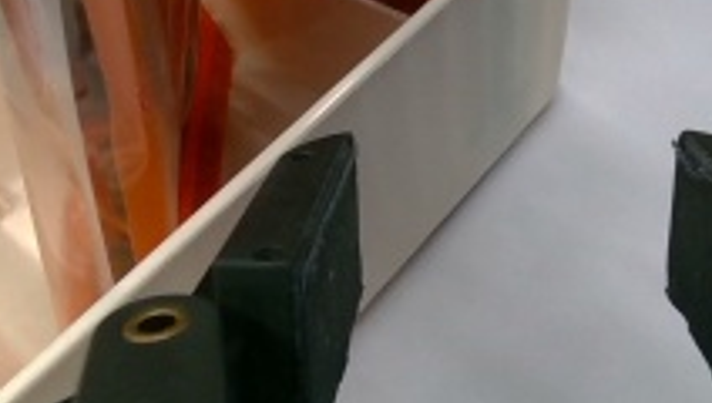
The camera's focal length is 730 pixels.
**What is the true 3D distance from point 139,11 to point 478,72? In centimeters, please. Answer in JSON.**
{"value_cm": 9.6}

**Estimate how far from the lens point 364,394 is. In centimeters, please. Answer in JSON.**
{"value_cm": 20.0}

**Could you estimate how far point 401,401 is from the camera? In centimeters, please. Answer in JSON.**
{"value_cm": 19.7}

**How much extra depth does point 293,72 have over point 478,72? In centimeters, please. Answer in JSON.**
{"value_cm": 7.3}

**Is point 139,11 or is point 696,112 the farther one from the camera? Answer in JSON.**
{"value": "point 696,112"}

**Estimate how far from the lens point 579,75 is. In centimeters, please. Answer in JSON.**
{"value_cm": 25.4}

